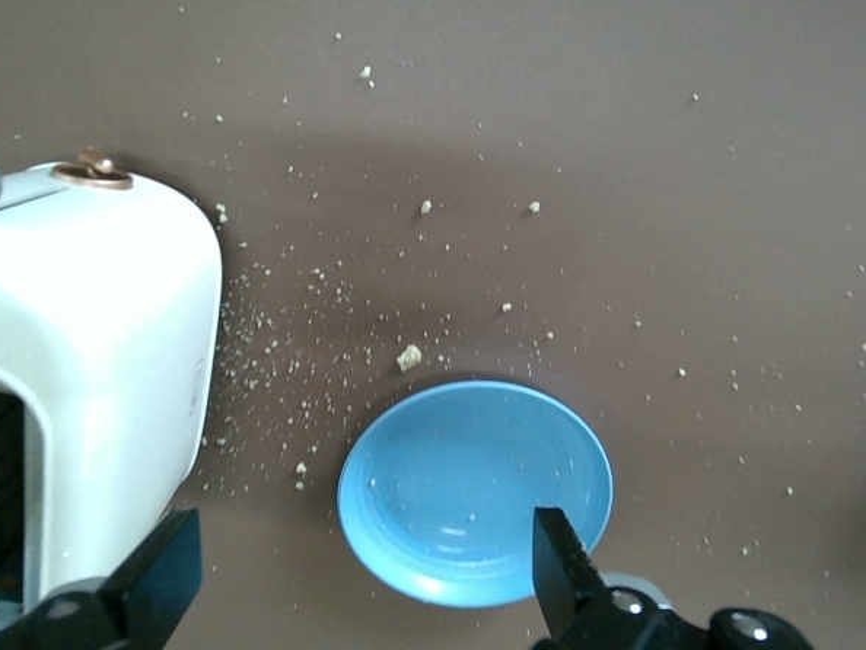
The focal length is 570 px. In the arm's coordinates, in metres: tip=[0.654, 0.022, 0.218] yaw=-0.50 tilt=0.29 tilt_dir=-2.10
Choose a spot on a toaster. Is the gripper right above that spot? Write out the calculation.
Toaster: at (76, 289)
Going straight down, the gripper lands at: (389, 276)
Error right in the picture ≈ -0.116 m
Error up in the picture ≈ 0.047 m, after correcting for the viewing angle (in raw pixels, the point is below the landing spot)
Picture right, in the arm's axes = (cos(yaw), sin(yaw)) = (cos(-0.50), sin(-0.50)) = (0.878, -0.479)
Picture up, in the arm's axes = (-sin(yaw), cos(yaw)) = (0.479, 0.878)
Move = error right × picture right + error up × picture up = -0.116 × (0.878, -0.479) + 0.047 × (0.479, 0.878) = (-0.079, 0.097) m
Target = tip + move = (0.654, 0.022) + (-0.079, 0.097) = (0.575, 0.119) m
Distance to move = √((-0.079)² + 0.097²) = 0.125 m
Lined up (within 0.02 m)? 0.125 ≥ 0.02, so no
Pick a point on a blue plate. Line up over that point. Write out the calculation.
Blue plate: at (446, 478)
Going straight down, the gripper lands at: (389, 276)
Error right in the picture ≈ 0.038 m
Error up in the picture ≈ -0.156 m
Picture right, in the arm's axes = (cos(yaw), sin(yaw)) = (cos(-0.50), sin(-0.50)) = (0.878, -0.479)
Picture up, in the arm's axes = (-sin(yaw), cos(yaw)) = (0.479, 0.878)
Move = error right × picture right + error up × picture up = 0.038 × (0.878, -0.479) + (-0.156) × (0.479, 0.878) = (-0.041, -0.155) m
Target = tip + move = (0.654, 0.022) + (-0.041, -0.155) = (0.613, -0.133) m
Distance to move = √((-0.041)² + (-0.155)²) = 0.160 m
Lined up before moving (within 0.02 m)? 0.160 ≥ 0.02, so no
